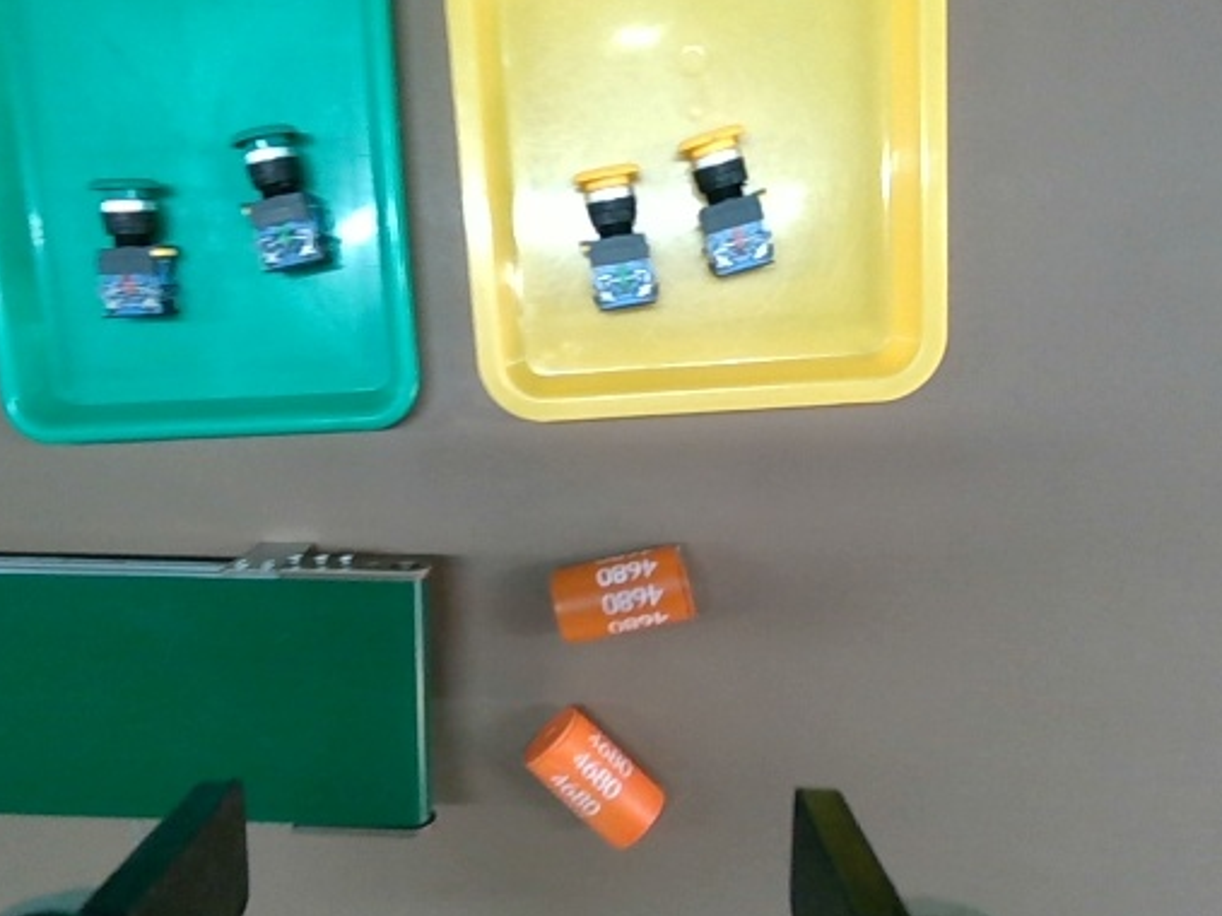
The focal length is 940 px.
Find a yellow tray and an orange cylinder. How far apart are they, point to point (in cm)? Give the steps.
Yellow tray: at (623, 20), depth ≈ 52.4 cm
Orange cylinder: at (586, 770), depth ≈ 56.6 cm
Offset across the image ≈ 43.6 cm
Depth offset = 56.6 − 52.4 = 4.2 cm
Distance = √(offset across the image² + depth offset²) = √(43.6² + 4.2²) = 43.8 cm
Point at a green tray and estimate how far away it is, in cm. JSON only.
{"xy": [126, 27], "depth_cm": 53.6}
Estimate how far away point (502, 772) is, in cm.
60.7
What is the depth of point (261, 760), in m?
0.535
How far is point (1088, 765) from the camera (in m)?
0.588
